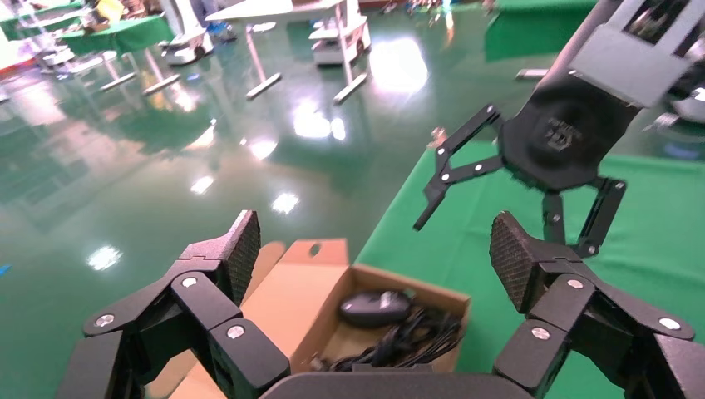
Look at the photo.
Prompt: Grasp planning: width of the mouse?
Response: 2.0 in

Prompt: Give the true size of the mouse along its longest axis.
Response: 4.1 in

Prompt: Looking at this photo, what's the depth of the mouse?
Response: 20.4 in

